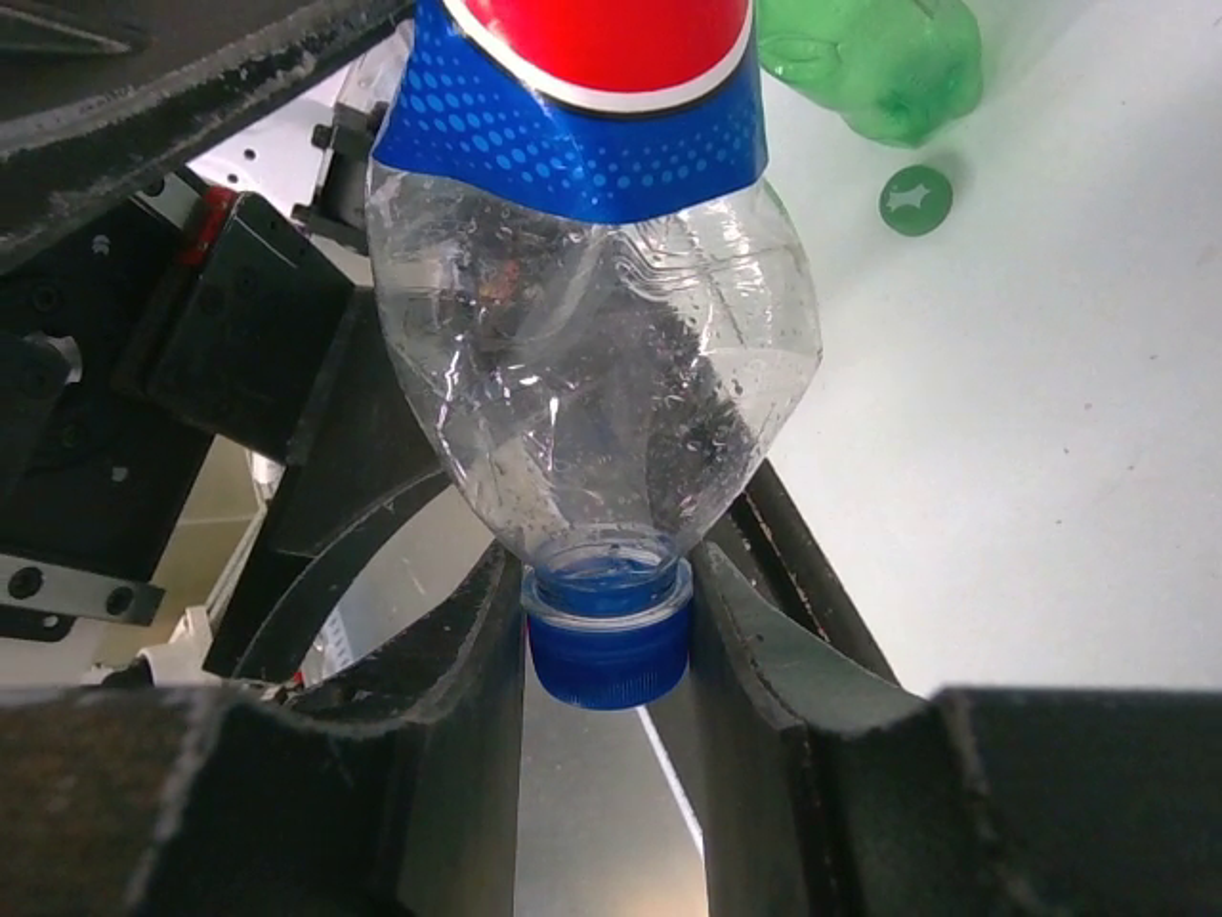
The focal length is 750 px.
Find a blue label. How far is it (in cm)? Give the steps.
Pixel: (464, 123)
Edges: (395, 104), (762, 127)
Span in pixels = sqrt((762 - 395)^2 + (127 - 104)^2) = 368 px
Real span: about 5.1 cm
Depth = focal length * real span / span in pixels = 750 * 5.1 / 368 = 10.4 cm
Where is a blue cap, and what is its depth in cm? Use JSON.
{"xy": [608, 616], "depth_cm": 12.2}
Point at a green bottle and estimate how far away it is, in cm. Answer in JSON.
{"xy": [892, 65], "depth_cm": 28.3}
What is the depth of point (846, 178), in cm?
36.9
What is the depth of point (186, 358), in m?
0.16
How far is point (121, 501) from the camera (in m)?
0.16
